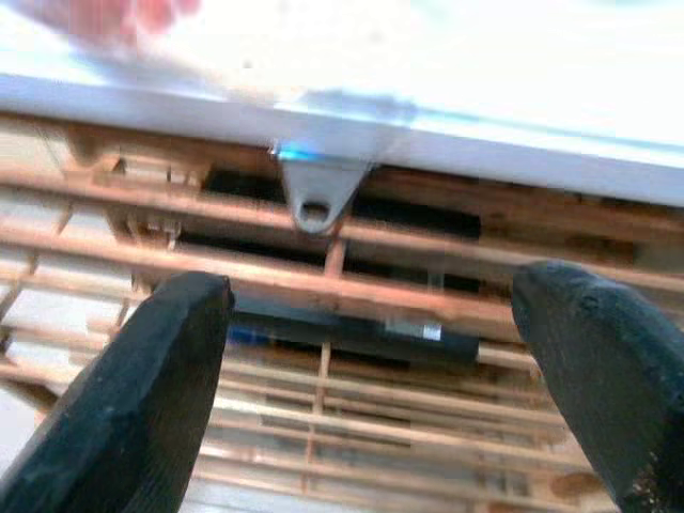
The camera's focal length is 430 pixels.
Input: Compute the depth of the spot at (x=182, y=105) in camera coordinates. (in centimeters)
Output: 17.2 cm
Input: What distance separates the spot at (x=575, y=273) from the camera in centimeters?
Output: 8.3 cm
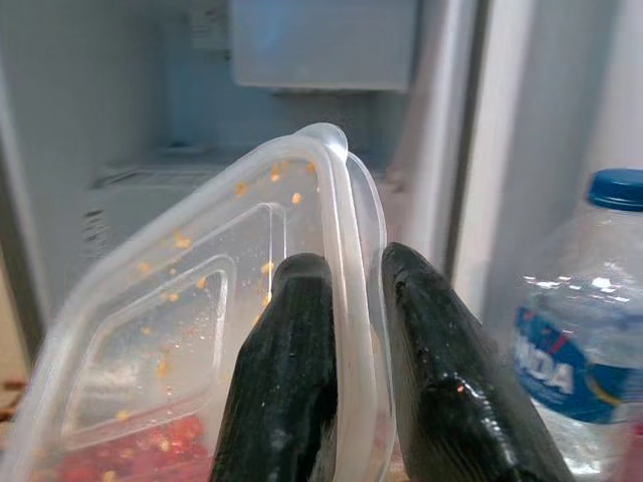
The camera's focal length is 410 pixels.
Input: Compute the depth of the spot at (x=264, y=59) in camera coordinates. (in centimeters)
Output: 39.1 cm
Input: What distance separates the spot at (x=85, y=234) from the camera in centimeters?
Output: 42.3 cm
